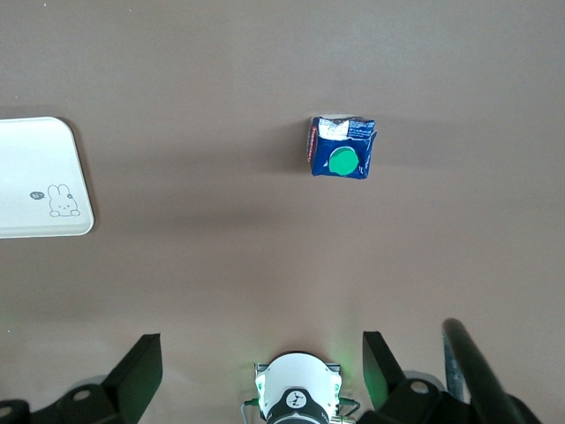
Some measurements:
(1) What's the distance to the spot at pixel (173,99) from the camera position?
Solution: about 57.2 centimeters
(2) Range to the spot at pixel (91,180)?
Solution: about 62.5 centimeters
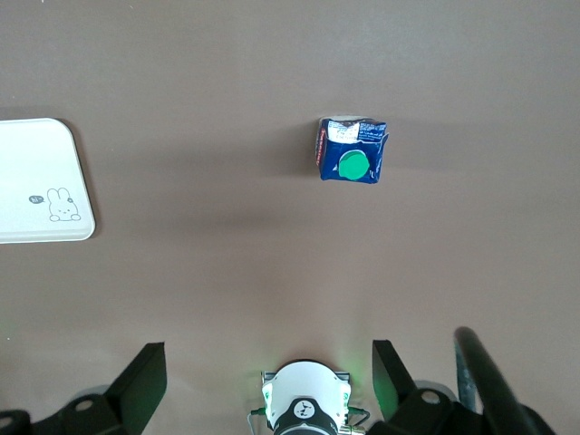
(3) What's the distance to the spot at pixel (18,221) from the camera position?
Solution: about 65.1 centimeters
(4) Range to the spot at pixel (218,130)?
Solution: about 57.9 centimeters
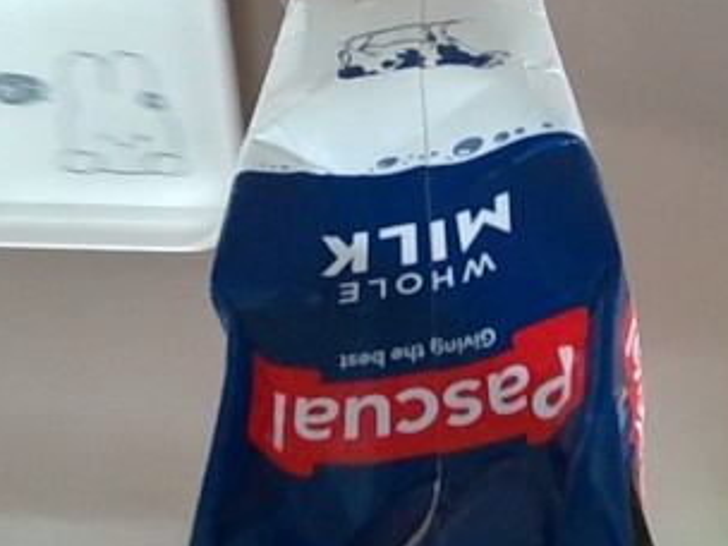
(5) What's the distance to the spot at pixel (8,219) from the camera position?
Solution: about 48.5 centimeters
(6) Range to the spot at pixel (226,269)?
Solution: about 16.4 centimeters
